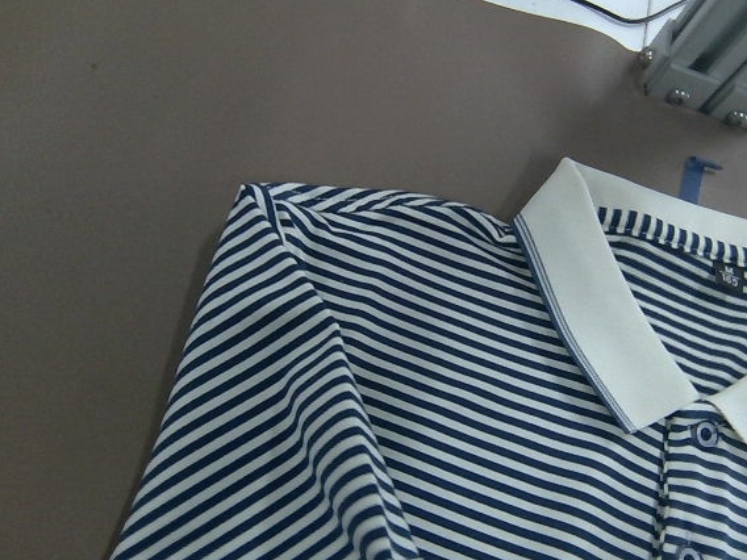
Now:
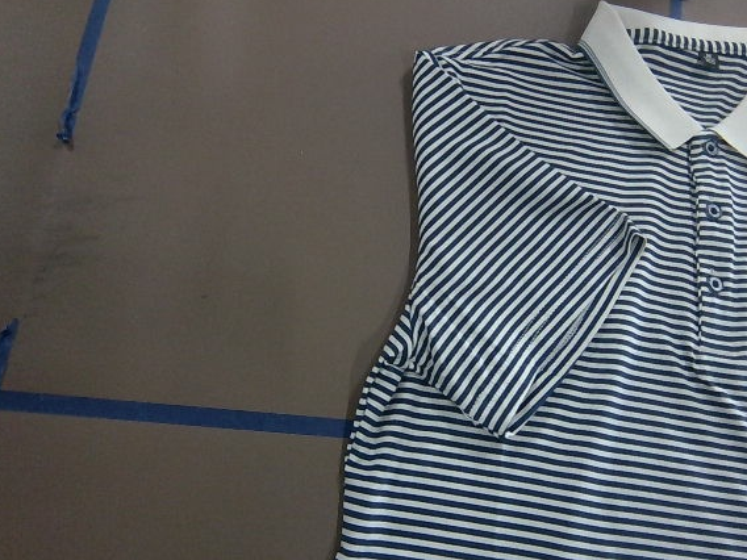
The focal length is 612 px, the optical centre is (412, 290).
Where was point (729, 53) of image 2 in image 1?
out of view
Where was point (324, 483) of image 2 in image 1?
out of view
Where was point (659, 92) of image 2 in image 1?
[633, 318]
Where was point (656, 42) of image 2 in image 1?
[645, 236]
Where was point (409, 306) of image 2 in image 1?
out of view
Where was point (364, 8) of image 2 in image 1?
[188, 107]
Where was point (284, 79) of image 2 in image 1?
[5, 198]
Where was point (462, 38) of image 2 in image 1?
[331, 178]
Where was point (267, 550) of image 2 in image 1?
out of view
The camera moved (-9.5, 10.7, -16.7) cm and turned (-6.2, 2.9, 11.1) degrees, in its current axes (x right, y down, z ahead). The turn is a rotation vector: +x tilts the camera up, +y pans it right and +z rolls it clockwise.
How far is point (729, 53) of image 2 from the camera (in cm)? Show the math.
Match in image 1: out of view, so can't triangulate
Depth ≈ 45.4 cm
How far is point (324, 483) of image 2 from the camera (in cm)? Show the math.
Match in image 1: out of view, so can't triangulate
Depth ≈ 32.2 cm
